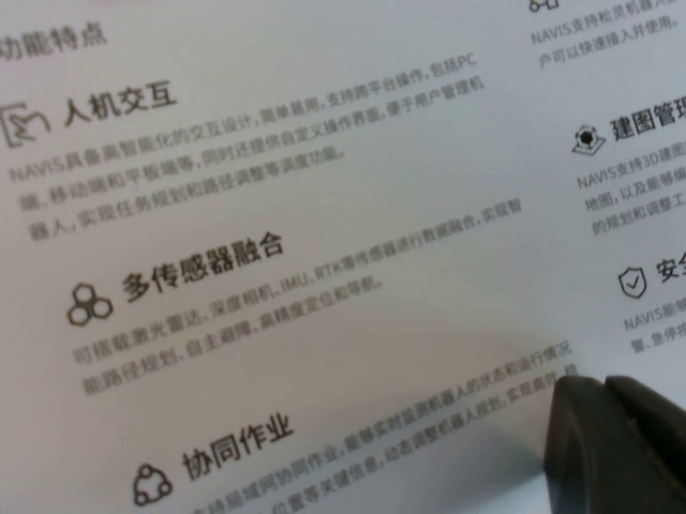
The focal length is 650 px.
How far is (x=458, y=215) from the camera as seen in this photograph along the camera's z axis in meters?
0.12

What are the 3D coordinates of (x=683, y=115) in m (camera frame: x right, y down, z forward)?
(0.074, -0.034, 0.141)

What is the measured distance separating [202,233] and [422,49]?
57mm

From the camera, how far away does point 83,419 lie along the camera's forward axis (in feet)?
0.34

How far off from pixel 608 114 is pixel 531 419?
65mm

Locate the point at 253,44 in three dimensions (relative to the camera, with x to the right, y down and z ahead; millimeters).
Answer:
(-16, -41, 119)

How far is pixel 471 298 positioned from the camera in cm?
12.4

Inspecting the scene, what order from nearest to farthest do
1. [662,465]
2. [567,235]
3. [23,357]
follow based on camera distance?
[662,465], [23,357], [567,235]

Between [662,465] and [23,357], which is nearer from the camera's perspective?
[662,465]

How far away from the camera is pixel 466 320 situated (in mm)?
123

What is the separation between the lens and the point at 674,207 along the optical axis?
13.8cm

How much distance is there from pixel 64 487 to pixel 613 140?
122mm

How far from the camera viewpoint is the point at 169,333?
0.11m

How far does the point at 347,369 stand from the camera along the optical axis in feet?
0.38

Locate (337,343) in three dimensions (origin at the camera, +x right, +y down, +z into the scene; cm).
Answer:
(0.0, 1.3, 11.7)

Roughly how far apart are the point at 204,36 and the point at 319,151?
29mm

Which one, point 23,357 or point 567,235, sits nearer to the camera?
point 23,357

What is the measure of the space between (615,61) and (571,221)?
0.121ft

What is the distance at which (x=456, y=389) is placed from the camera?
0.399 feet

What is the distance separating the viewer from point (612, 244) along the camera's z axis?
13.3 centimetres

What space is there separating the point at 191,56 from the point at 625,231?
92mm

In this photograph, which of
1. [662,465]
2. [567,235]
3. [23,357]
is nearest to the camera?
[662,465]
